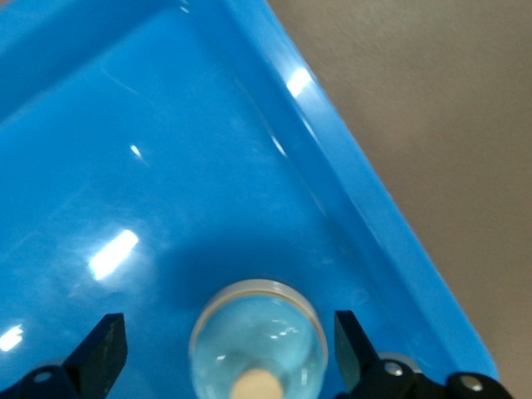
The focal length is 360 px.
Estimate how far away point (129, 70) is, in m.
0.172
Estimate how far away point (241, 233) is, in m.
0.174
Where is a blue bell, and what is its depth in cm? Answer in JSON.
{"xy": [257, 341], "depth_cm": 13.8}
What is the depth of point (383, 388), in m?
0.096
